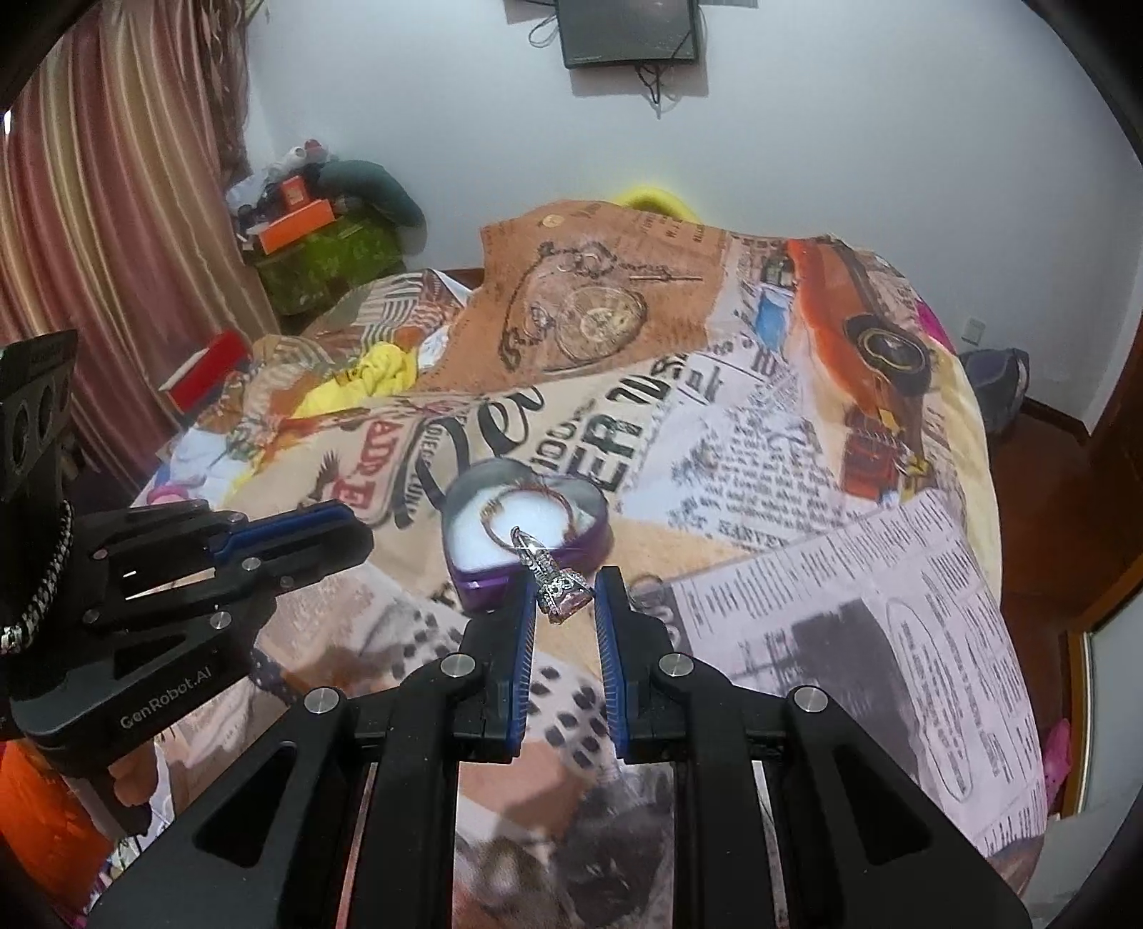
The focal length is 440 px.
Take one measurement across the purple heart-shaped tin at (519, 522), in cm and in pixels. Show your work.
True span ≈ 9.8 cm
Edge pixels: (444, 552), (601, 492)
Apparent span = √((601 - 444)² + (552 - 492)²) = 168 px
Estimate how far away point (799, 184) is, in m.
0.96
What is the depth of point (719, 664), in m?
0.20
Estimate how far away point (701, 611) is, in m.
0.23
